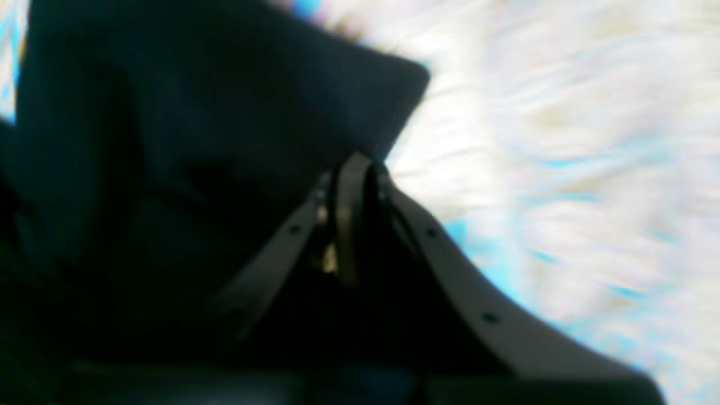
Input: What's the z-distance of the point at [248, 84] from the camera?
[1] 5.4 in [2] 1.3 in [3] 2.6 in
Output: [1]
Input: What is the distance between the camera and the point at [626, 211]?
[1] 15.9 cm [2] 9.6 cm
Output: [1]
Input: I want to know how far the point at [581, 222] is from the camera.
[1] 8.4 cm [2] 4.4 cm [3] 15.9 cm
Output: [3]
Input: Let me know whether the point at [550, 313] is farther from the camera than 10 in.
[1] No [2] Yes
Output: [1]
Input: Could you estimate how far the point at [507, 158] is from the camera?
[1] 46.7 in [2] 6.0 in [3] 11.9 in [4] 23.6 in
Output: [2]
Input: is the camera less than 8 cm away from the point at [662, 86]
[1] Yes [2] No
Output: [2]
